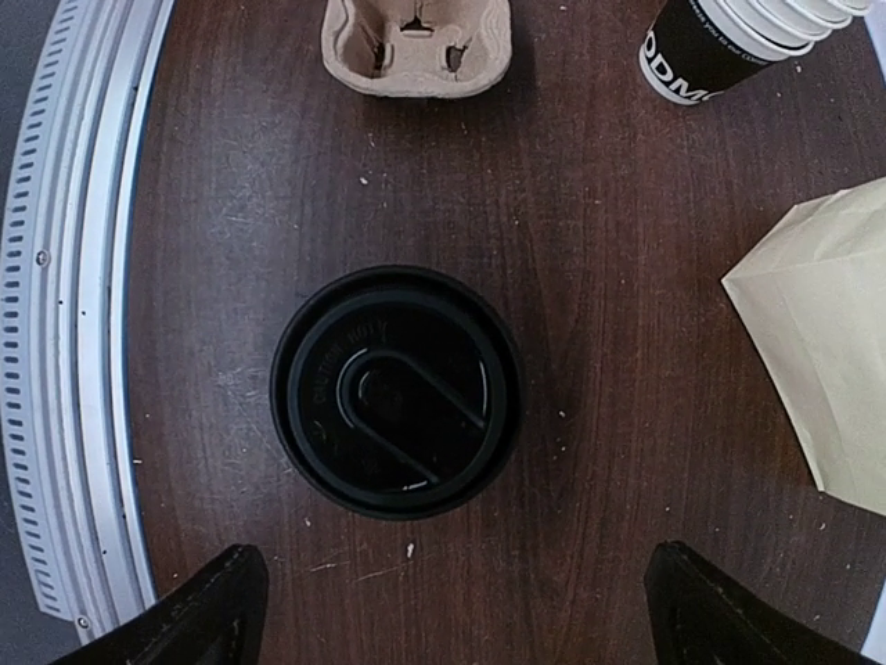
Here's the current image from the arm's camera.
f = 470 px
From the camera's angle, does the white cup at pixel (767,24) head right if it's pushed away from the black lid at pixel (395,377)?
yes
Tapping the white cup at pixel (767,24) on its right side as the camera sees it: will that move the white cup at pixel (767,24) away from the black lid at pixel (395,377)?
no
If detections are sorted by top-left-origin y in descending order, which comes first, the black lid at pixel (395,377) or the white cup at pixel (767,24)?
the black lid
